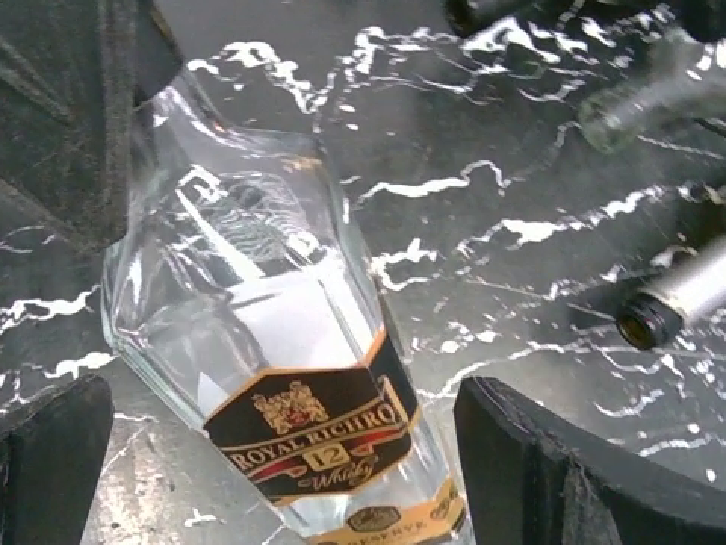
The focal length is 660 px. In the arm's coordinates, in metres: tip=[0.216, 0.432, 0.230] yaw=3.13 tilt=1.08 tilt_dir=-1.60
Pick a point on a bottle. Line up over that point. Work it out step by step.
Bottle: pixel (282, 382)
Where the gripper would land: (284, 396)
Offset right in the image ≈ -0.001 m
Offset up in the image ≈ 0.004 m
Image right, in the arm's axes = (cos(yaw), sin(yaw)) = (cos(3.13), sin(3.13)) = (-1.000, 0.012)
Image up, in the arm's axes = (-sin(yaw), cos(yaw)) = (-0.012, -1.000)
Move = offset right * image right + offset up * image up = -0.001 * (-1.000, 0.012) + 0.004 * (-0.012, -1.000) = (0.001, -0.004) m
New position = tip + move = (0.216, 0.432) + (0.001, -0.004) = (0.217, 0.428) m
Distance to move = sqrt(0.001^2 + (-0.004)^2) = 0.004 m
Lined up already (within 0.02 m)? 0.004 < 0.02, so yes
